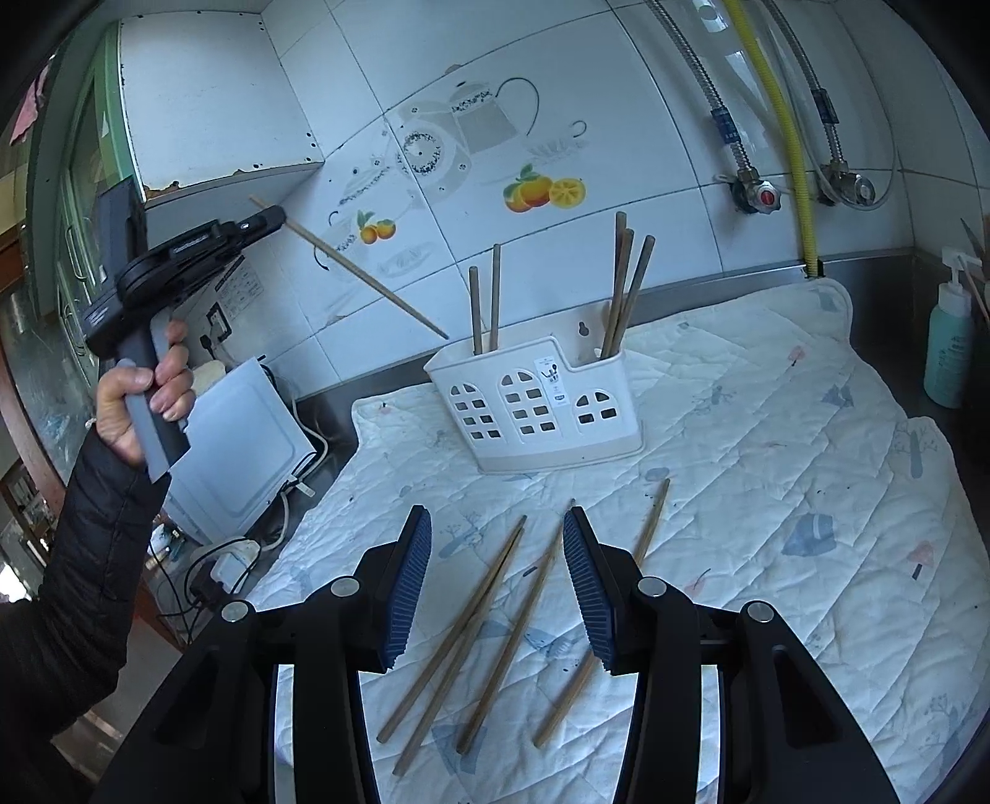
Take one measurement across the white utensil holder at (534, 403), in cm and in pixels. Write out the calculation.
Actual size ≈ 15.5 cm
Opposite edges: (515, 325), (554, 468)
Size in pixels = √((554 − 515)² + (468 − 325)²) = 148 px
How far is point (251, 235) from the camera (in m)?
0.227
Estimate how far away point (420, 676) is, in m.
0.237
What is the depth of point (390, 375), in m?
0.606
